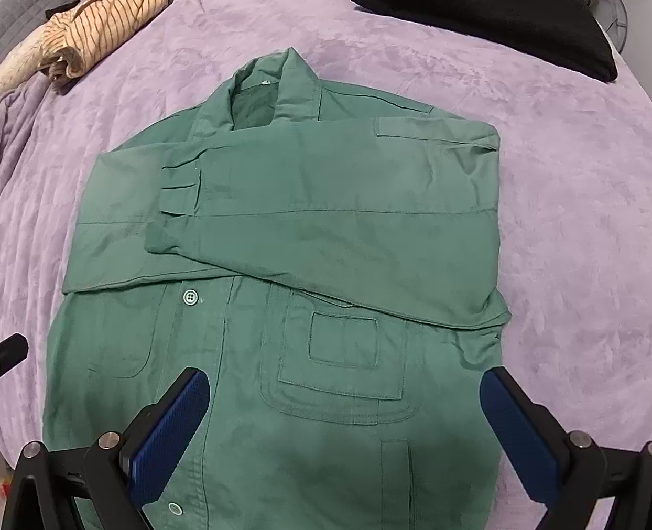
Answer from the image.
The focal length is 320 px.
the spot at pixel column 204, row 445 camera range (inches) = 9
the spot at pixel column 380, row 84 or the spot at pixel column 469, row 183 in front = spot at pixel column 469, row 183
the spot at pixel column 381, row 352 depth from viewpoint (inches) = 10
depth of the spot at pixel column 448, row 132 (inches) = 11
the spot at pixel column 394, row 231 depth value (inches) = 11
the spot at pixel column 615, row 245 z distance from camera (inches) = 9
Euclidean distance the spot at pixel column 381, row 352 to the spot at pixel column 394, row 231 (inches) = 4
